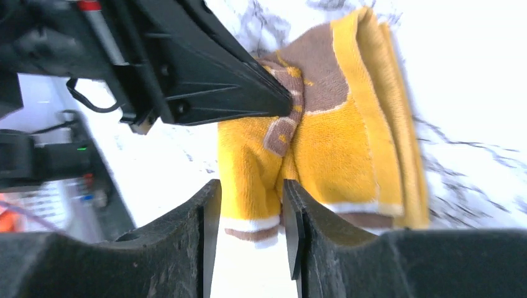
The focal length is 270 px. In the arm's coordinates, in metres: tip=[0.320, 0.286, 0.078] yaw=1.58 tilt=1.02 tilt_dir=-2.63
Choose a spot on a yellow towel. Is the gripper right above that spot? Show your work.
Yellow towel: at (341, 147)
Spot straight below the gripper: (308, 172)
Gap right in the image ≈ 0.030 m
Gap up in the image ≈ 0.019 m
Image right, in the arm's axes = (cos(yaw), sin(yaw)) = (cos(1.58), sin(1.58)) = (-0.009, 1.000)
Image up, in the arm's axes = (-sin(yaw), cos(yaw)) = (-1.000, -0.009)
Move = gap right * image right + gap up * image up = 0.030 * (-0.009, 1.000) + 0.019 * (-1.000, -0.009) = (-0.019, 0.030) m
Target = tip + move = (0.320, 0.286) + (-0.019, 0.030) = (0.301, 0.316) m
Length of the move = sqrt((-0.019)^2 + 0.030^2) = 0.036 m
Lined up (within 0.02 m)? 0.036 >= 0.02, so no
